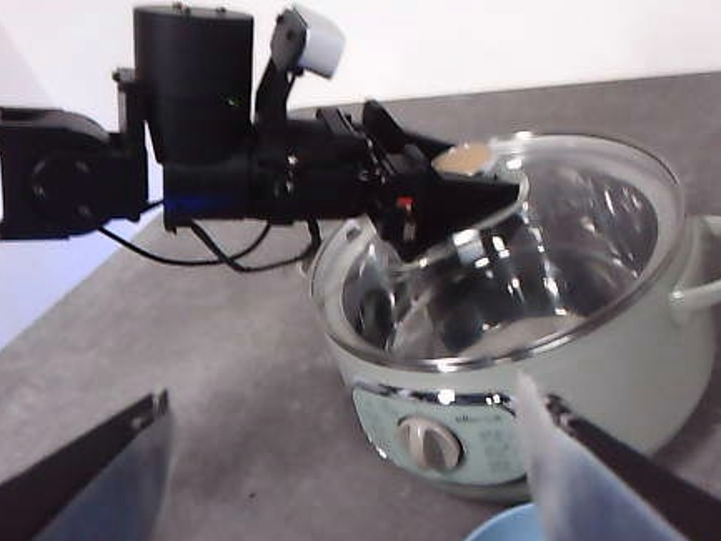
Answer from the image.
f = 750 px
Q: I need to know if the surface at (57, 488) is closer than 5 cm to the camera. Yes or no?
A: no
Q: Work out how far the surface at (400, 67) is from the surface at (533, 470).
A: I'd say 94.3 cm.
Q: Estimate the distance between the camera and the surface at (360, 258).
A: 54.7 cm, roughly.
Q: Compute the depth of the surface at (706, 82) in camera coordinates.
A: The depth is 79.4 cm.
